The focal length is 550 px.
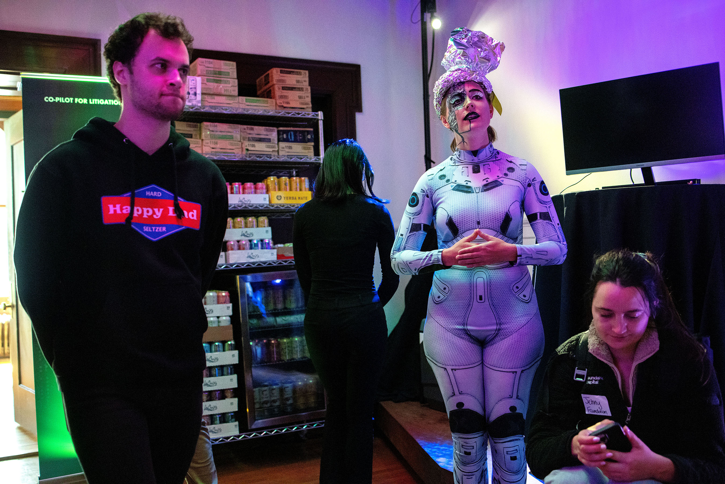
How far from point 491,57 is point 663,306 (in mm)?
1149

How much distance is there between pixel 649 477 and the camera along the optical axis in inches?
53.8

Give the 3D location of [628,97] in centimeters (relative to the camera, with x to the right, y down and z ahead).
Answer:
(112, -61, 232)

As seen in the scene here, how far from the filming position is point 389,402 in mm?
3842

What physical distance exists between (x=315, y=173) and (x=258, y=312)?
1.27 metres

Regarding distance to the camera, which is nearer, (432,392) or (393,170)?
(432,392)

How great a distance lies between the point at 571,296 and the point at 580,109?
856 mm

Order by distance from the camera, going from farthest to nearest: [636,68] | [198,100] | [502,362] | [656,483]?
1. [198,100]
2. [636,68]
3. [502,362]
4. [656,483]

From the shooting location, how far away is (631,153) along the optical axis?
7.57 ft

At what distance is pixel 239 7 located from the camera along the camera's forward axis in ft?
13.4

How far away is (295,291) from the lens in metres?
3.82

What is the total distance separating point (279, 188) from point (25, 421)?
9.12 feet

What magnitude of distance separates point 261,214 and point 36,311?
2.77m

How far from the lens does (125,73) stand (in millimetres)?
1488

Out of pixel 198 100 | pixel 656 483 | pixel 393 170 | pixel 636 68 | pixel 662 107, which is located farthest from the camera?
pixel 393 170

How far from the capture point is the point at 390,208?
15.1 feet

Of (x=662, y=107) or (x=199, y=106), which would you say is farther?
(x=199, y=106)

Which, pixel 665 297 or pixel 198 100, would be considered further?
pixel 198 100

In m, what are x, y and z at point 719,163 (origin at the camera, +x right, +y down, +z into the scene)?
(1.49, -0.33, 2.31)

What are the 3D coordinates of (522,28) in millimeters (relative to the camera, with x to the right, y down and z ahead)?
(1027, -1371, 3551)

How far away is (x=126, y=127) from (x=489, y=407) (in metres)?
1.39

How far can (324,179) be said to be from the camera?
7.77 ft

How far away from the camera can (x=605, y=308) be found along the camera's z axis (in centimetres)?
147
